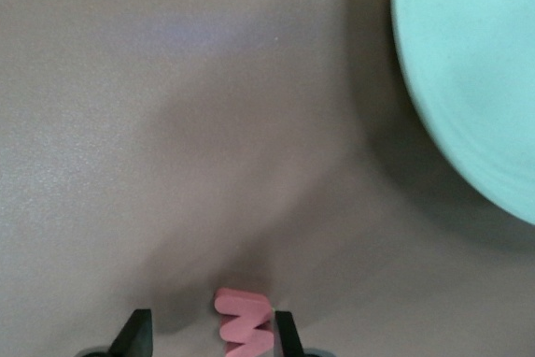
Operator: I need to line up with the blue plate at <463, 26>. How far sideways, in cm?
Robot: right by 10.0
